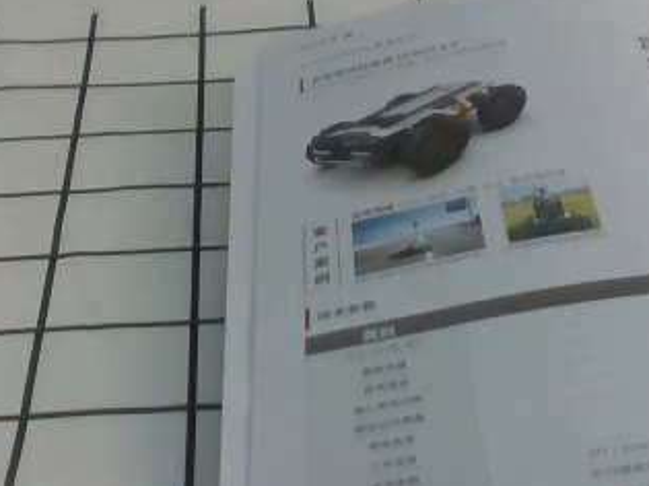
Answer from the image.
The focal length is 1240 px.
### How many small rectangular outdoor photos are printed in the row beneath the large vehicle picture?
There are two small outdoor photos in that row.

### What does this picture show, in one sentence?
It shows a printed page about a wheeled robotic vehicle, lying on a light surface with a black grid.

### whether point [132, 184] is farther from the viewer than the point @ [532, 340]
yes

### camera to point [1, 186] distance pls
About 0.479 meters from the camera.

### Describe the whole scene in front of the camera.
A printed page with Chinese text lies on a pale surface marked with a grid of black lines. The page shows a wheeled vehicle at the top, two smaller outdoor photos below it, and a table with a dark header bar further down. The view is somewhat blurry, and the page runs off the right and bottom of the frame.

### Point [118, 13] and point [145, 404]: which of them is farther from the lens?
Point [118, 13], I'd say.

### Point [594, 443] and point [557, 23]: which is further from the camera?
Point [557, 23], it's more distant.

